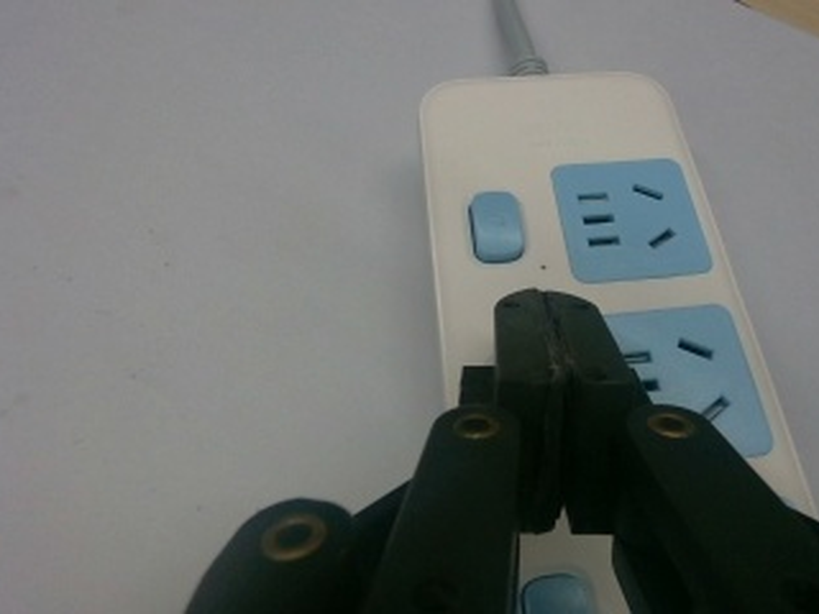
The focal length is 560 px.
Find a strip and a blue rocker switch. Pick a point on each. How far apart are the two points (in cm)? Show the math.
Strip: at (592, 126), depth ≈ 14.8 cm
Blue rocker switch: at (492, 226), depth ≈ 13.0 cm
Gap in the image plane ≈ 4.0 cm
Depth gap = 14.8 - 13.0 = 1.8 cm
Distance = sqrt(gap in the image plane^2 + depth gap^2) = sqrt(4.0^2 + 1.8^2) = 4.4 cm
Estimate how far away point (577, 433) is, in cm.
7.6
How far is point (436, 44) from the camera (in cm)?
20.0
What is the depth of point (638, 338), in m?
0.12
